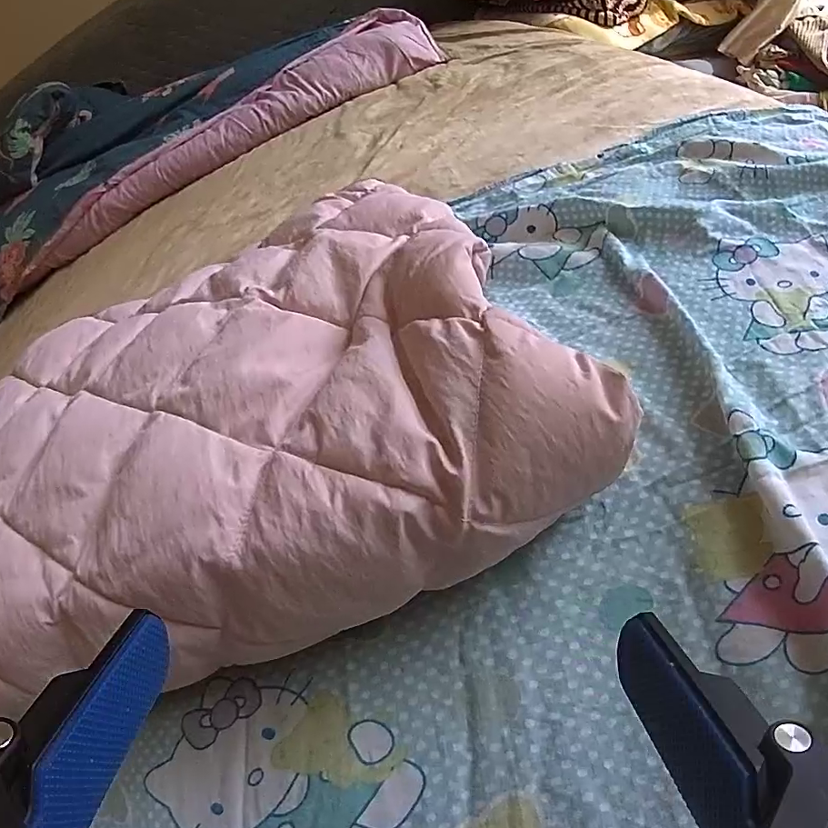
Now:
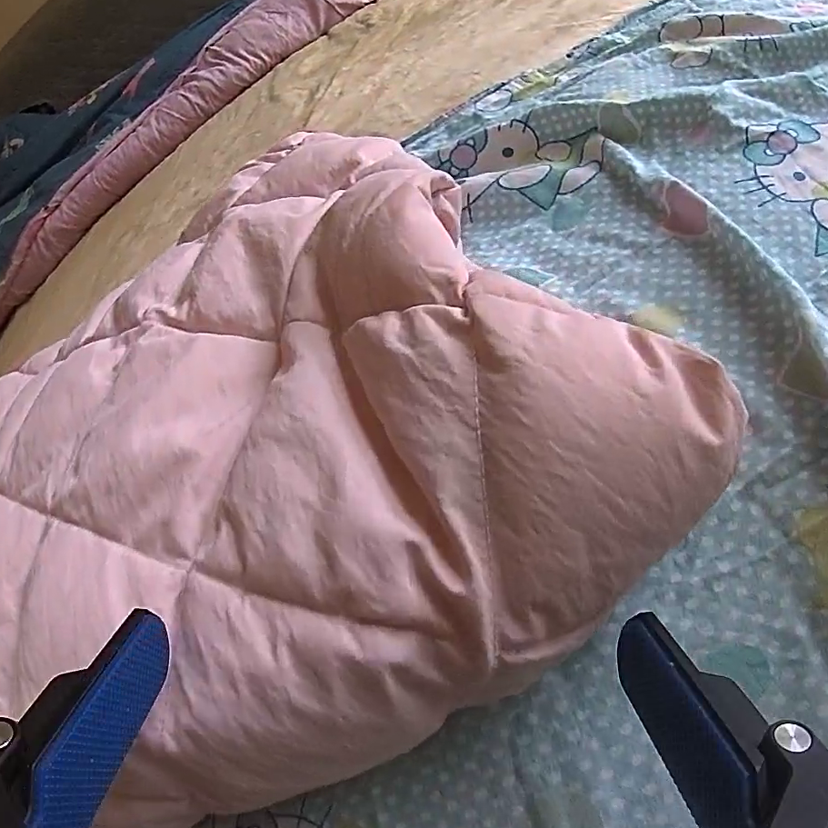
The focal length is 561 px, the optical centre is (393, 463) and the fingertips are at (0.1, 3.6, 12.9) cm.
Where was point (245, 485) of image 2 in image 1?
[328, 402]
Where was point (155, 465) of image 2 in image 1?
[258, 385]
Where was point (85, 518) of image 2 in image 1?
[192, 412]
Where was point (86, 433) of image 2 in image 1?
[193, 360]
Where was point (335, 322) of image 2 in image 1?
[394, 321]
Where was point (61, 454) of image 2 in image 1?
[166, 373]
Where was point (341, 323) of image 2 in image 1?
[398, 322]
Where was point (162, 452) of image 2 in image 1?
[264, 378]
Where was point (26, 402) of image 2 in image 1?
[123, 336]
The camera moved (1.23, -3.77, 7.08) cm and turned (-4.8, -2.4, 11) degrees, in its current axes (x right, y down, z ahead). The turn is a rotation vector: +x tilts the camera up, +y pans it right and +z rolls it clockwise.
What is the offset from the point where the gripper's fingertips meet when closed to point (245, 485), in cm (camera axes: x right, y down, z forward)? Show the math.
In image 1: (328, 402)
Lens distortion: small
Corrected for the turn = (328, 402) rotated by (4.8, 2.4, -11) degrees = (336, 366)
Disparity in y = 366 − 485 = -119 px
Pixels from centre = 366 − 463 = -97 px
Depth = (focal length × move down − pixels from centre × move ahead) / disparity = (561 × (-3.77) − (-97) × 7.08) / (-119) = (-2114.97 − (-686.76)) / (-119) = -1428.21 / (-119) = 12.0 cm
Right of the camera = (x − centre x) × depth / focal length = (245 − 393) × 12.0 / 561 = -3.2 cm
Down from the camera = (y − centre y) × depth / focal length = (485 − 463) × 12.0 / 561 = 0.5 cm
From the fingertips = (right, down, depth) − fingertips = (-3.2, 0.5, 12.0) − (0.1, 3.6, 12.9) = (-3.3, -3.1, -0.9) cm
Between the fingers? no
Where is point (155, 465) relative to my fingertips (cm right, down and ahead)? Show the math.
In image 1: (258, 385)
Lens distortion: too large to triangulate
Depth by eye ≈ 13.6 cm
Right of the camera ≈ -6.2 cm
Down from the camera ≈ 0.1 cm
From the fingertips = (right, down, depth) − fingertips = (-6.2, 0.1, 13.6) − (0.1, 3.6, 12.9) = (-6.3, -3.5, 0.7) cm
Between the fingers? no
